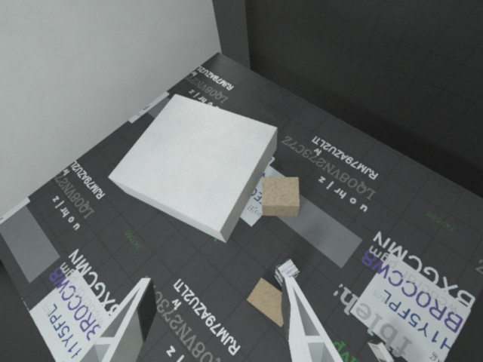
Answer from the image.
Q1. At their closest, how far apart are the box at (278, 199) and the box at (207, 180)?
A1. 15 mm

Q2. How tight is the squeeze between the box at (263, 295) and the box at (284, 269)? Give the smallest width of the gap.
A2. 7 mm

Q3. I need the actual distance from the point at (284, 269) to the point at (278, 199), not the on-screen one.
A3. 120 mm

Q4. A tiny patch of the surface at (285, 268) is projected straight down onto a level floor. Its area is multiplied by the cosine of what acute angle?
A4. 0°

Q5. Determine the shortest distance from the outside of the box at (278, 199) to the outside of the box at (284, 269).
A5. 89 mm

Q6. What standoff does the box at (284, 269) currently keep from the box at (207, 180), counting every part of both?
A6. 99 mm

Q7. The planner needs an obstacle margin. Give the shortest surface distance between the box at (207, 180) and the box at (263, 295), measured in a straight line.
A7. 87 mm

